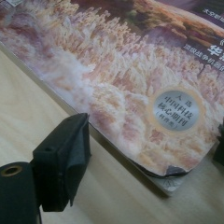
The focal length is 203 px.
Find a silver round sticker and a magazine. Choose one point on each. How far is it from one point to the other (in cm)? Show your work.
Silver round sticker: at (176, 111), depth ≈ 11.6 cm
Magazine: at (158, 126), depth ≈ 11.6 cm
Difference in the image plane ≈ 1.4 cm
Depth difference = 11.6 − 11.6 = 0.0 cm
Straight-line distance = √(difference in the image plane² + depth difference²) = √(1.4² + 0.0²) = 1.4 cm
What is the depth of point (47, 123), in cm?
14.8
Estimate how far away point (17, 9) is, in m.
0.181
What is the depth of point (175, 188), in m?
0.119
